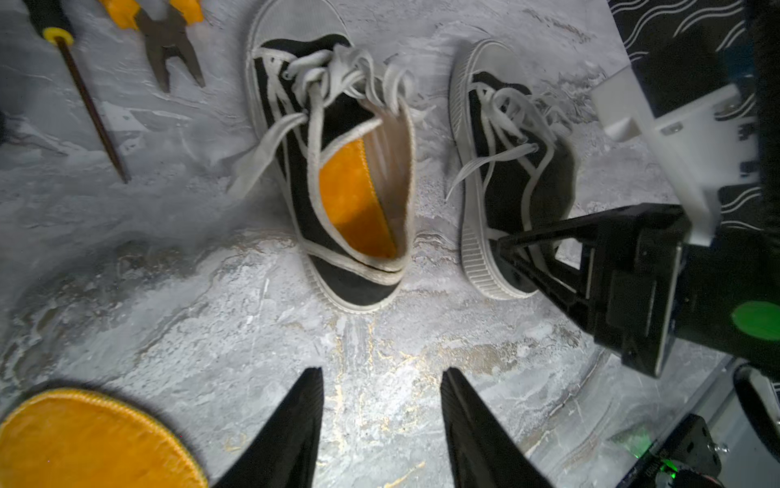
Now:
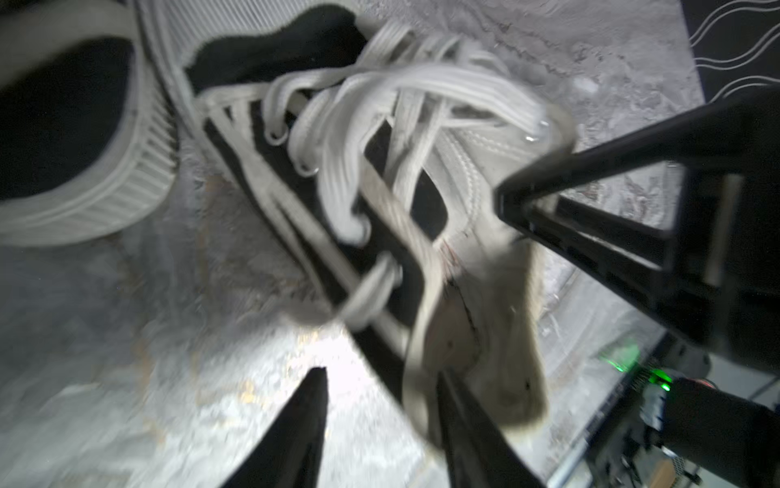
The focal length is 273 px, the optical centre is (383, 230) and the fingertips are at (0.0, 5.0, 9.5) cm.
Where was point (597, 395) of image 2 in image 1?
[615, 473]
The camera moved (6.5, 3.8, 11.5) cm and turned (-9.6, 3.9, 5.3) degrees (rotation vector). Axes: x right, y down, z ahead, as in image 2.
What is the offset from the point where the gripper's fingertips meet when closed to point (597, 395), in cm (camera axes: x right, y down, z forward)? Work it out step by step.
Same point in image 1: (615, 473)
Lens distortion: small, but non-square pixels can throw off triangulation
Estimated depth ≈ 23.7 cm
Right of the camera ≈ 18.7 cm
Down from the camera ≈ 13.4 cm
Offset = (right, down, depth) - fingertips = (18.7, 13.4, 23.7) - (0.0, 5.0, 9.5) = (18.7, 8.4, 14.2) cm
If I closed now, would that point be between the fingertips? no
